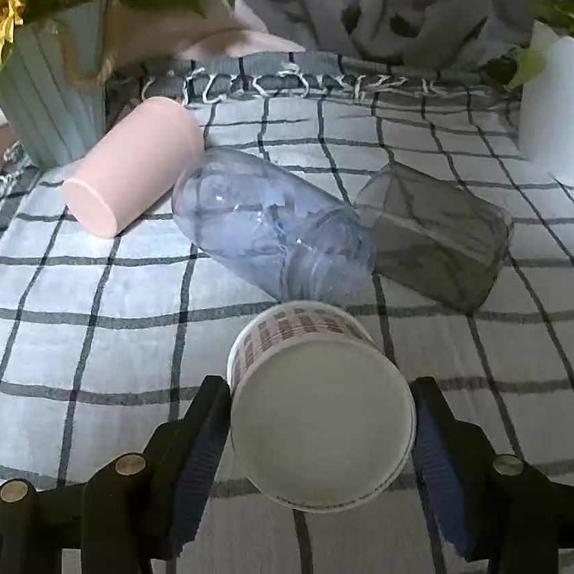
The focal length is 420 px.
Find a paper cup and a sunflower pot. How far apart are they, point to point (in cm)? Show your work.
Paper cup: at (324, 424), depth: about 9.5 cm
Sunflower pot: at (49, 84), depth: about 29.0 cm
Difference in the image plane: about 32.4 cm
Depth difference = 29.0 - 9.5 = 19.5 cm
Straight-line distance = sqrt(difference in the image plane^2 + depth difference^2) = sqrt(32.4^2 + 19.5^2) = 37.8 cm
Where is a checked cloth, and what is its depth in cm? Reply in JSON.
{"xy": [53, 345], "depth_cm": 21.9}
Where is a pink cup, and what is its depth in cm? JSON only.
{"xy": [136, 163], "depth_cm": 27.1}
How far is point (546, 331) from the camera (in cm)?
24.6
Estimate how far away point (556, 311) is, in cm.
25.8
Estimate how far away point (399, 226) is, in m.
0.237
